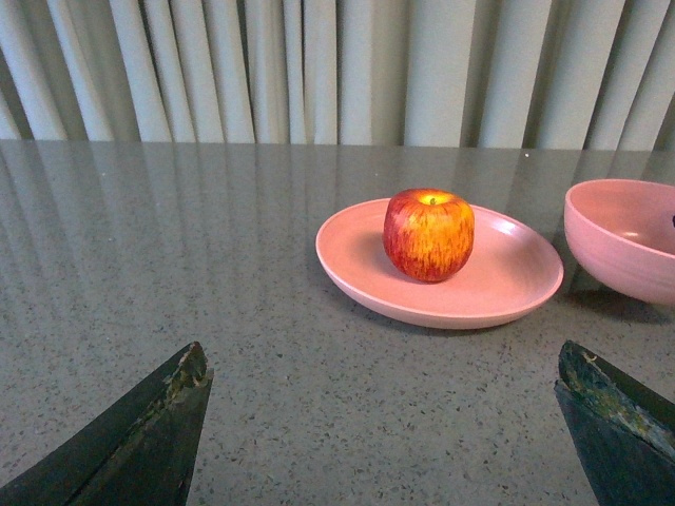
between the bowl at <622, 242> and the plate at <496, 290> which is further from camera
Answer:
The plate
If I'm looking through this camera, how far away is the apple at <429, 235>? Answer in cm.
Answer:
Around 29.9 cm
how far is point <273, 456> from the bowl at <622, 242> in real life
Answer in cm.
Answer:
Around 24.9 cm
